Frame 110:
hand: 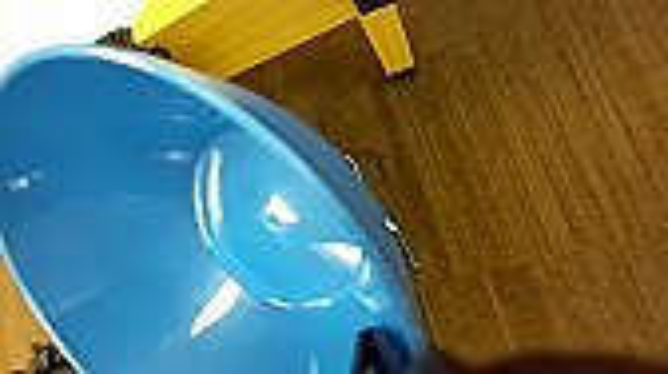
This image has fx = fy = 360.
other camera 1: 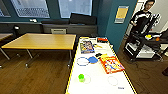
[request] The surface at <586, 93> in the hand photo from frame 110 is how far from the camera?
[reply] About 0.876 m.
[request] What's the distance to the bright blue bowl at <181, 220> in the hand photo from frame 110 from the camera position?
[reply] About 0.211 m.
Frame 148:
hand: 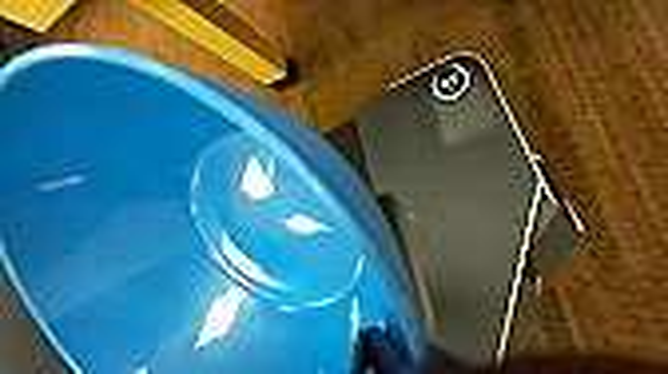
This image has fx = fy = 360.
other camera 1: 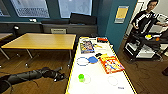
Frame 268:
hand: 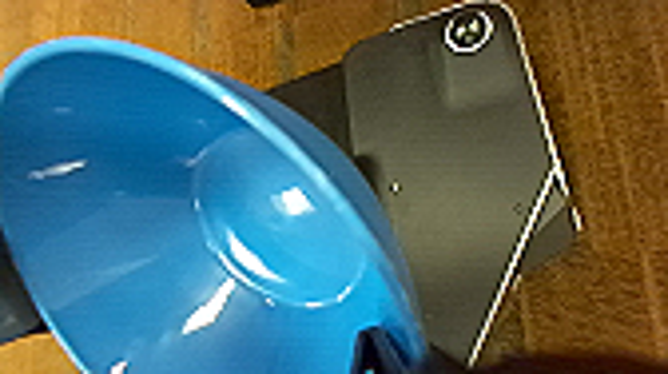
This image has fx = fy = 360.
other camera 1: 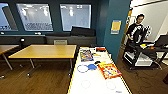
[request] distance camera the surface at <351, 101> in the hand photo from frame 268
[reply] About 0.492 m.
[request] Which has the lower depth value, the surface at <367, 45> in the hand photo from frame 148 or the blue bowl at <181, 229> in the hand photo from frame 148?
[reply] The blue bowl at <181, 229> in the hand photo from frame 148.
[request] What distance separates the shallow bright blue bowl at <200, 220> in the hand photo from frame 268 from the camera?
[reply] About 0.198 m.
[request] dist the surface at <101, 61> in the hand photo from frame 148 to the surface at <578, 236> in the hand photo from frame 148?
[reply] About 0.567 m.
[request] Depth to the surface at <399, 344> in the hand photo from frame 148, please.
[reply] About 0.112 m.
